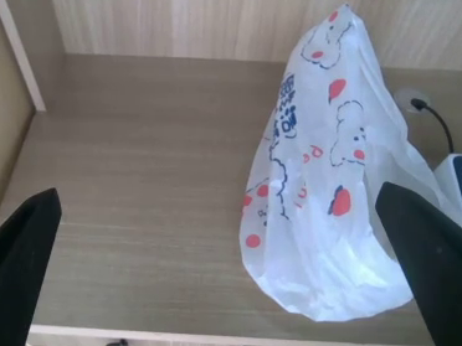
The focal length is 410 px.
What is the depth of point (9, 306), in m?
0.093
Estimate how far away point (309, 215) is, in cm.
40.5
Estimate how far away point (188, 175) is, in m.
0.558
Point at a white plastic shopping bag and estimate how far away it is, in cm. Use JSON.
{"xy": [334, 149], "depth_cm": 40.4}
